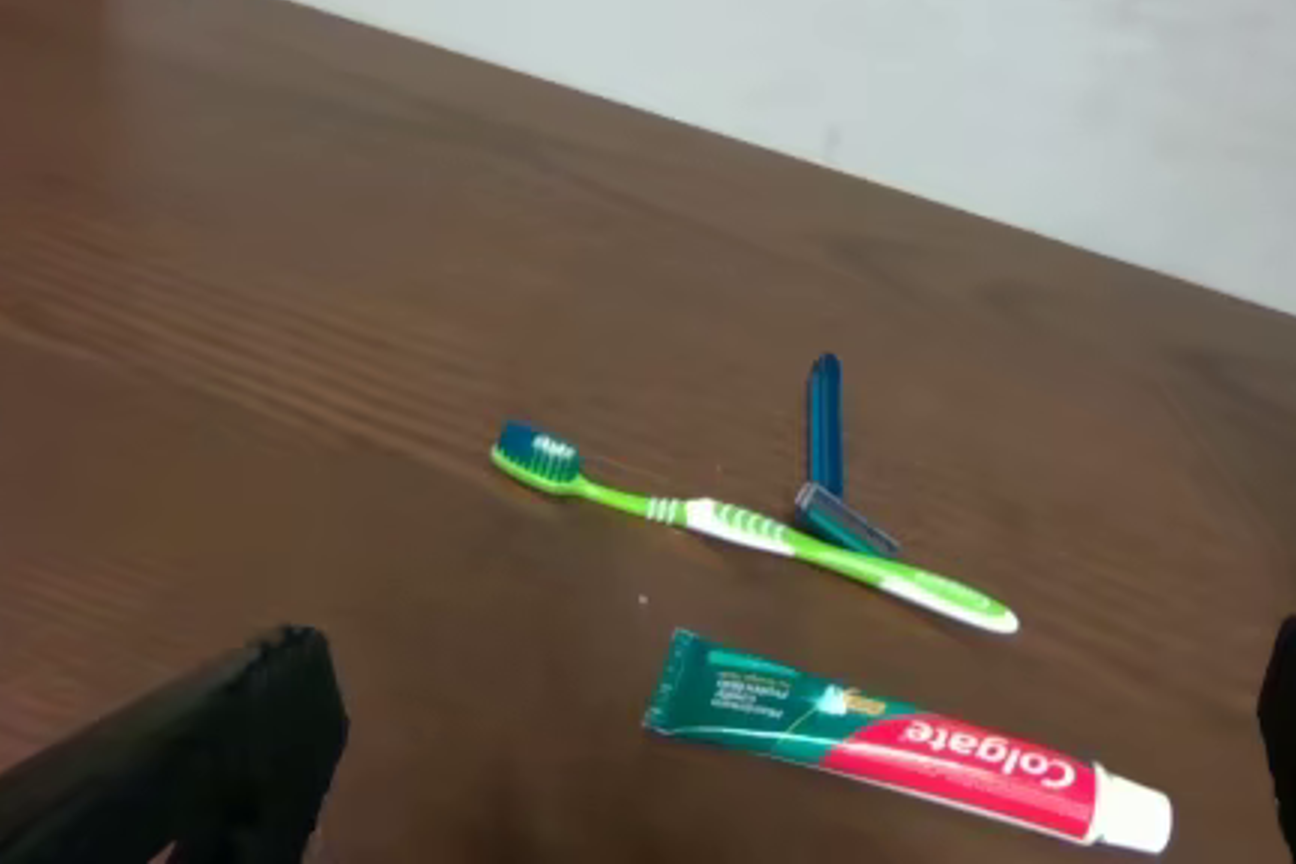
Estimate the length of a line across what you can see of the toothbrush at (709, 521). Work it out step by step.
Actual span ~ 18.4 cm
Endpoints: (498, 444), (1010, 632)
Span in pixels = sqrt((1010 - 498)**2 + (632 - 444)**2) = 545 px
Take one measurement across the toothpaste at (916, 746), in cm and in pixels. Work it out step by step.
Actual span ~ 2.1 cm
Endpoints: (903, 789), (927, 712)
Span in pixels = sqrt((927 - 903)**2 + (789 - 712)**2) = 81 px
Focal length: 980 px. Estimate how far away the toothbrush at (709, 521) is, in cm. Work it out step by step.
Distance = focal length * actual span / span in pixels = 980 * 18.4 / 545 = 33.1 cm
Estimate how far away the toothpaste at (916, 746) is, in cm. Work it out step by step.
Distance = focal length * actual span / span in pixels = 980 * 2.1 / 81 = 25.4 cm
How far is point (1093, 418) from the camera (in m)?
0.453
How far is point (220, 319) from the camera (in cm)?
36.2
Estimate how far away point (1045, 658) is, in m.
0.323
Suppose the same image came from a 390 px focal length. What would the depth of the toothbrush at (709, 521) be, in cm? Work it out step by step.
Distance = focal length * actual span / span in pixels = 390 * 18.4 / 545 = 13.2 cm
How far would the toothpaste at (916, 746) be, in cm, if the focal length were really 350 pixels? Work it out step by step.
Distance = focal length * actual span / span in pixels = 350 * 2.1 / 81 = 9.1 cm
